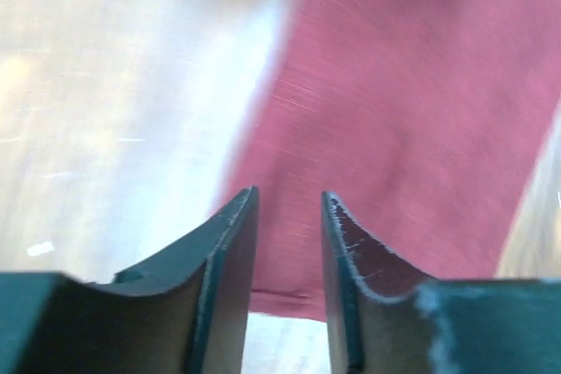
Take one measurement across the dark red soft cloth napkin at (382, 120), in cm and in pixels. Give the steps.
Actual size ≈ 16.0 cm
Edges: (276, 79), (526, 176)
Size in pixels = sqrt((526 - 276)^2 + (176 - 79)^2) = 268 px
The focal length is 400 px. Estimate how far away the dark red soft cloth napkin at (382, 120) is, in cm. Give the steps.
Distance = focal length * actual size / size in pixels = 400 * 16.0 / 268 = 23.9 cm
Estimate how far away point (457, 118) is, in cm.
23.0
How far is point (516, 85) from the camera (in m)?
0.230
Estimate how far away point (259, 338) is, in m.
0.241
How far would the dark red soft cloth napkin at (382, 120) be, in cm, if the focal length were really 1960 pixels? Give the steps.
Distance = focal length * actual size / size in pixels = 1960 * 16.0 / 268 = 117.0 cm
